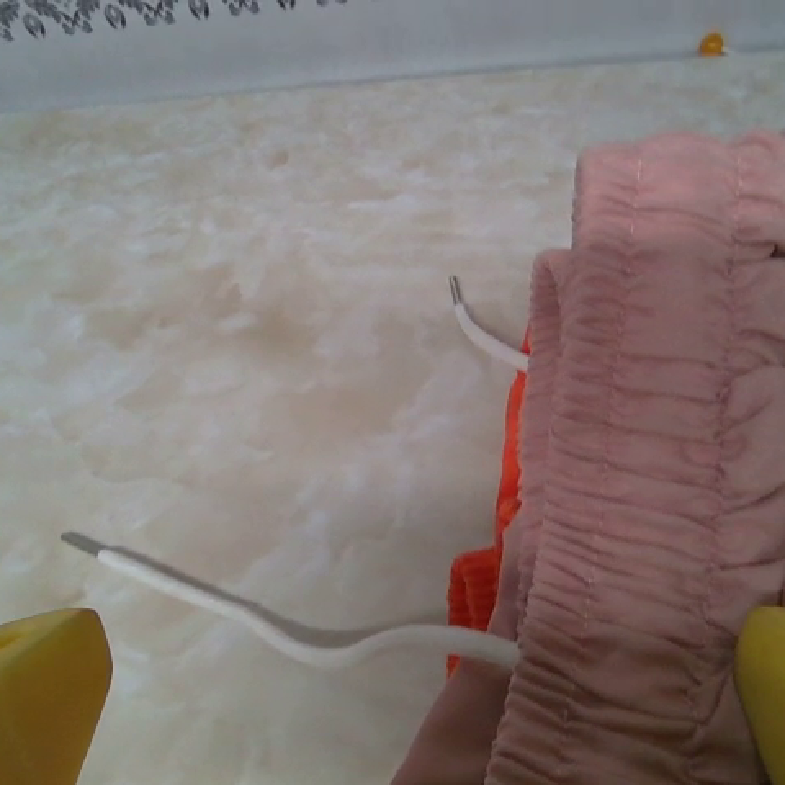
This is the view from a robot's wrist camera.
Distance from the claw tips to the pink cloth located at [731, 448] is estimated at 0.054m.
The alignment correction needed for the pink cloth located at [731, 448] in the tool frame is 0.047m to the right and 0.023m up.
